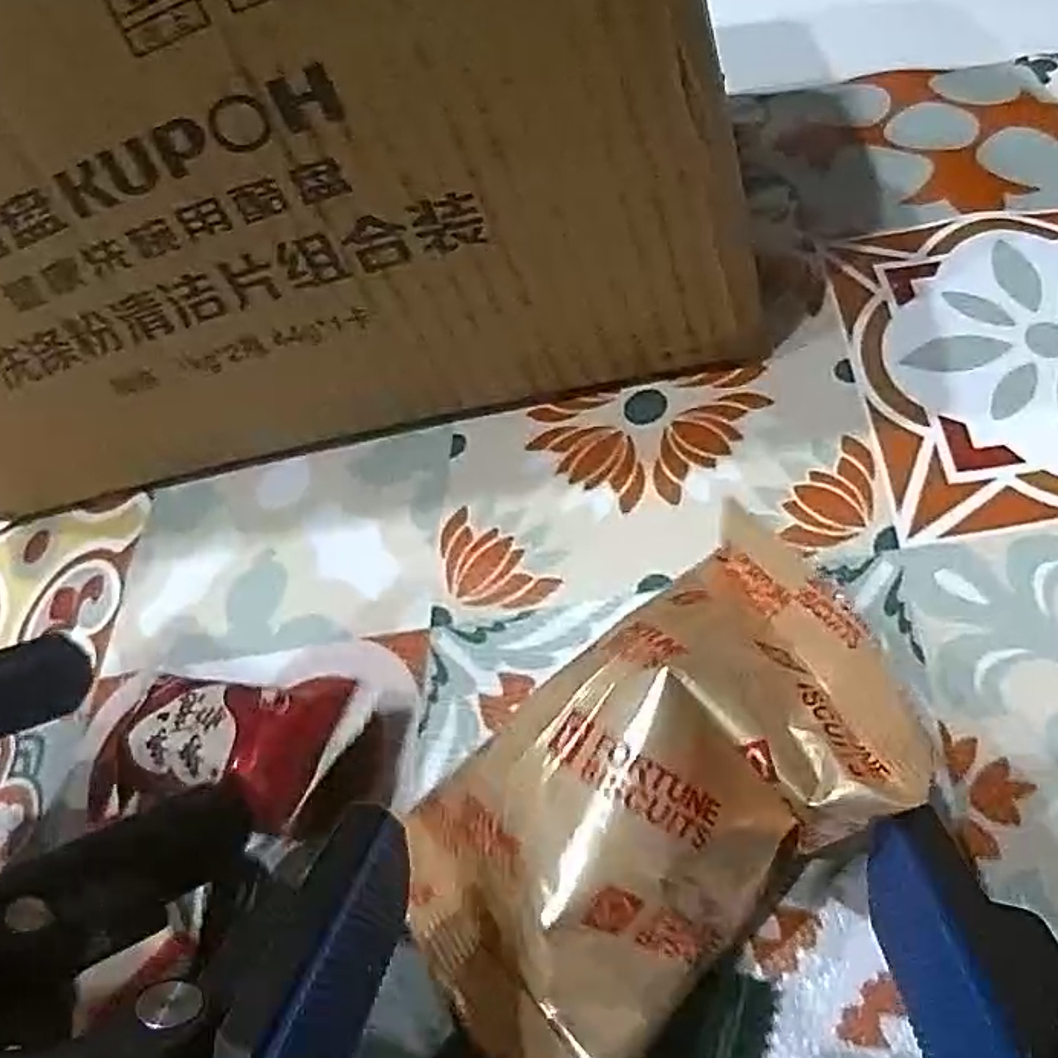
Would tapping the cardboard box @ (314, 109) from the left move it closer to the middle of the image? Yes
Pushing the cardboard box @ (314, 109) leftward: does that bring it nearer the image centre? No
